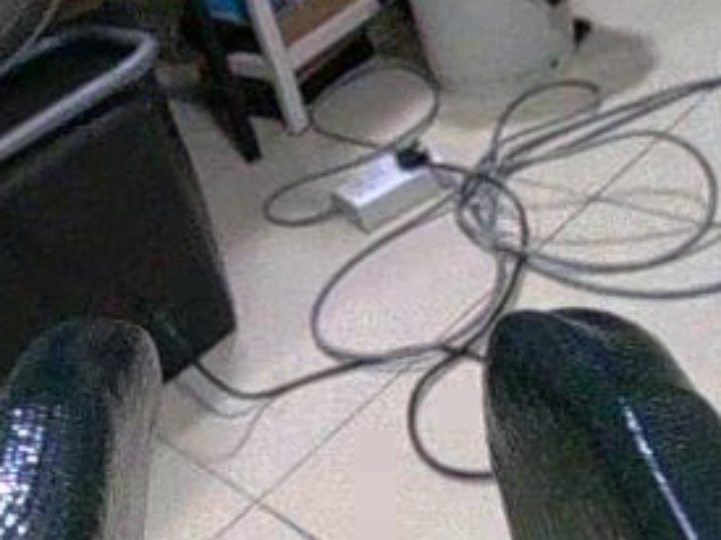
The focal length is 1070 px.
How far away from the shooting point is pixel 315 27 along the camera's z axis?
58.41 inches

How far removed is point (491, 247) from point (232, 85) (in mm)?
466

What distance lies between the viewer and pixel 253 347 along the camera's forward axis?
114.9cm

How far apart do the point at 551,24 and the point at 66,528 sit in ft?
4.591

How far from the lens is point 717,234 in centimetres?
111.0

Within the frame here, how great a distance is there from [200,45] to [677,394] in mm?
1418

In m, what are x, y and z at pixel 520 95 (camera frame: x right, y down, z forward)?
(0.203, -0.226, 1.417)

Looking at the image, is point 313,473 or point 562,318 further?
point 313,473

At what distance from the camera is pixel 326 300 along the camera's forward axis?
1182 millimetres

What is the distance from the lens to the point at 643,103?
1.330 meters

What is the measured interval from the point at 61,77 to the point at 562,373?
1.022 meters

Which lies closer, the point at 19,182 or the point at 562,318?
the point at 562,318

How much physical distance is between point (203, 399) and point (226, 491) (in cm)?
13.4

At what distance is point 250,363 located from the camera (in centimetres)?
113.0

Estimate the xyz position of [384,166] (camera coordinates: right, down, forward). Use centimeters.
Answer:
(2.5, -12.5, 130.6)

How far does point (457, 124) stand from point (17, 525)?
1.363 meters

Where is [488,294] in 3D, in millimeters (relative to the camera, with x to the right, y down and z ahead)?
(129, 26, 1124)

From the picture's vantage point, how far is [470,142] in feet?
4.467

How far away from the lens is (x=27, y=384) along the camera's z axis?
0.076m

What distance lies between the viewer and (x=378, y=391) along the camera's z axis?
1050 mm
